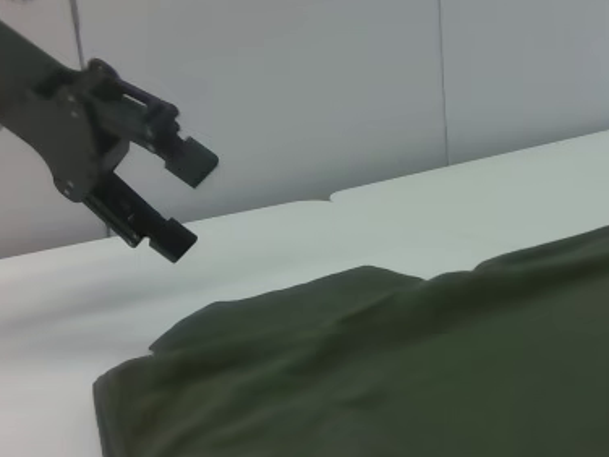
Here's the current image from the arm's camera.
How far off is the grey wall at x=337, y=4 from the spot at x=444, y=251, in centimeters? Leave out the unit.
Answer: 34.9
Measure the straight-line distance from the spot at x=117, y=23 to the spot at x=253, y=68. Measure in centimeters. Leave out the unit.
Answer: 13.5
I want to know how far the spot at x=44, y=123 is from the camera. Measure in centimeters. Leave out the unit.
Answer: 56.6
